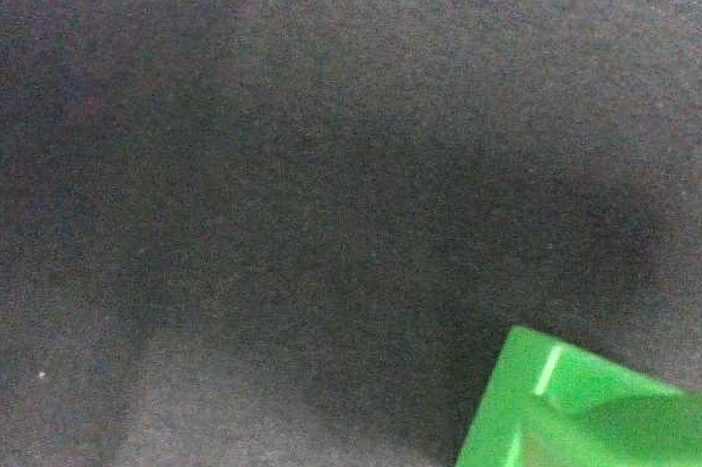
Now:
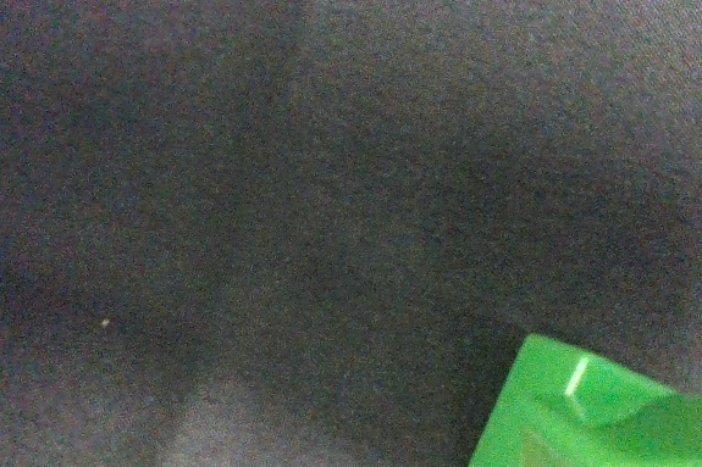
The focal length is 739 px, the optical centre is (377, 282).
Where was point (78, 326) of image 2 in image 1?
[18, 377]
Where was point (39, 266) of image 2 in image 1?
out of view
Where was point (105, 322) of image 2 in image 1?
[43, 373]
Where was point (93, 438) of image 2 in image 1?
out of view
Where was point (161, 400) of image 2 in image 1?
[96, 444]
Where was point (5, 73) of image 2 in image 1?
out of view
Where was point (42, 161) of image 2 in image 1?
out of view
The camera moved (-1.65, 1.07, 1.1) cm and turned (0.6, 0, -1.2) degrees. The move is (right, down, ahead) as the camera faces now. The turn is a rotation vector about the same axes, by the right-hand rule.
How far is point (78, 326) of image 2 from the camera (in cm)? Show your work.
Same point in image 1: (18, 377)
Lens distortion: small
With the camera's turn undone = (18, 377) rotated by (-0.6, 0, 1.2) degrees = (16, 377)
Disparity in x = 16 - 78 = -62 px
Pixels from centre = 16 - 377 = -361 px
Depth = (focal length * move right - pixels from centre * move ahead) / disparity = (739 * (-1.65) - (-361) * 1.1) / (-62) = (-1219.35 - (-397.1)) / (-62) = -822.25 / (-62) = 13.3 cm
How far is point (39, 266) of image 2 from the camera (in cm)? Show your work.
Same point in image 1: out of view, so can't triangulate
Depth by eye: about 13.6 cm
